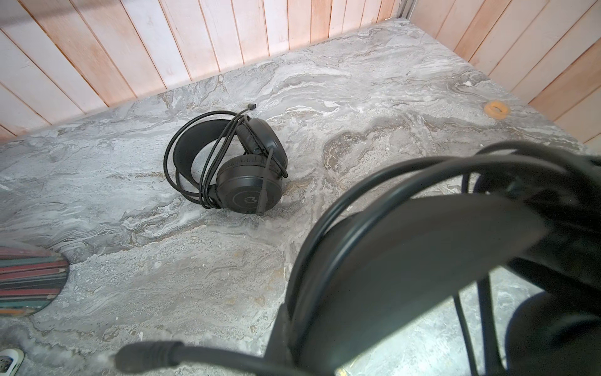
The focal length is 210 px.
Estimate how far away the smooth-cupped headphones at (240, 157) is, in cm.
31.8
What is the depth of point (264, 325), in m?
0.290
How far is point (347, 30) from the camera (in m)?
0.666
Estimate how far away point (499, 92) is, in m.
0.513
